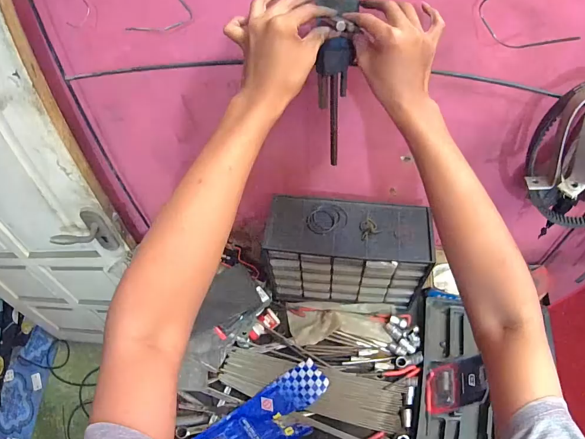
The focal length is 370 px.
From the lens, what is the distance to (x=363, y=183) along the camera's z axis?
67.7 cm

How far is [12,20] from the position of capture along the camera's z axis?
35.4 centimetres

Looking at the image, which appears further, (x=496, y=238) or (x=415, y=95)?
(x=415, y=95)

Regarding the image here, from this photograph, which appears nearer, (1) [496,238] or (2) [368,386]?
(1) [496,238]

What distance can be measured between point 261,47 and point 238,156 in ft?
0.371

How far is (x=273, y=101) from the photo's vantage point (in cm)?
34.4

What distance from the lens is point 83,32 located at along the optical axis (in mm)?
457

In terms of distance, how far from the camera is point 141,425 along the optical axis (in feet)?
0.698

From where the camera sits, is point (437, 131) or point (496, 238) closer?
point (496, 238)

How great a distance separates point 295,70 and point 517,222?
2.055 ft

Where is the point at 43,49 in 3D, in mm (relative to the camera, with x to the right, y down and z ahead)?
(-400, -276, 439)

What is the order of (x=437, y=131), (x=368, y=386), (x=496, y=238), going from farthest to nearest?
(x=368, y=386), (x=437, y=131), (x=496, y=238)

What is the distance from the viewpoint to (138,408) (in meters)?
0.221

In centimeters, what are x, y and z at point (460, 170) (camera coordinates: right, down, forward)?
(16.6, -4.9, 33.2)

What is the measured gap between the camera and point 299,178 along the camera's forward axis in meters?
0.692

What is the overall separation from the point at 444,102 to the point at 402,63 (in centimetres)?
22.0

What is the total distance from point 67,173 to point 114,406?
0.544 metres

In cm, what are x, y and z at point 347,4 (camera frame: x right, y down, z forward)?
(6.6, -25.6, 37.7)

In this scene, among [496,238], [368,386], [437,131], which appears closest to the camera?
[496,238]

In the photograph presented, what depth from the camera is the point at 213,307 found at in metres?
0.699

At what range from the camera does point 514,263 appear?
0.292 metres

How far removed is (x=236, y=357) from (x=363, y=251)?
1.059 ft

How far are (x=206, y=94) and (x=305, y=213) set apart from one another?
0.876 feet
